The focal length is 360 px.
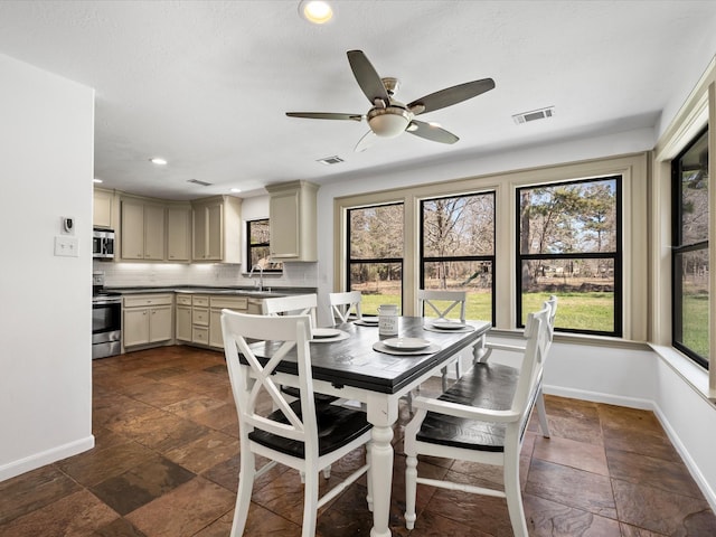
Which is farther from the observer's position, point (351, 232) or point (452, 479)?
point (351, 232)

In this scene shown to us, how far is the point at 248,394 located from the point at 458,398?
107 centimetres

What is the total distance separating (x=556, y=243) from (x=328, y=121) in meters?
2.45

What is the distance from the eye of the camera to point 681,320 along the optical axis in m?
2.70

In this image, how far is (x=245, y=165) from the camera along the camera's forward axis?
4.11 meters

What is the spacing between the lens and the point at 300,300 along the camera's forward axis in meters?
2.63

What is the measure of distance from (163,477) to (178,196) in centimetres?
468

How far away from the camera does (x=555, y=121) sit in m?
2.93

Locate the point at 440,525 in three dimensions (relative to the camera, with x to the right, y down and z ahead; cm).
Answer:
(38, 118, 167)

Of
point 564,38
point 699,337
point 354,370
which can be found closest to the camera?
point 354,370

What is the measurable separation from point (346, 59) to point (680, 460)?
123 inches

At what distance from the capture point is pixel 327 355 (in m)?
1.75

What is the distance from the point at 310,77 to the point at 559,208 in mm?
2667

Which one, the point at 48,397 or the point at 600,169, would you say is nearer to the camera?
the point at 48,397

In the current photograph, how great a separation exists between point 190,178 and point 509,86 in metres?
3.87

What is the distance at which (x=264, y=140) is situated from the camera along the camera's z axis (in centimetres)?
335

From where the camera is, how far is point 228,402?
129 inches

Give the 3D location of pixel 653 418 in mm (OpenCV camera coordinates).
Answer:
(2315, 1177, 2846)

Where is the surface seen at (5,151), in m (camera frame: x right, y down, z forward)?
(-1.99, -0.66, 2.05)

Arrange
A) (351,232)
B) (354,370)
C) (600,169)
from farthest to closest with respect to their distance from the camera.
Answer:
(351,232) → (600,169) → (354,370)

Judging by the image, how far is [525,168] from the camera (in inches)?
140

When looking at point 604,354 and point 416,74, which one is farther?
point 604,354

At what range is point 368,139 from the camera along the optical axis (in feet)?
8.15
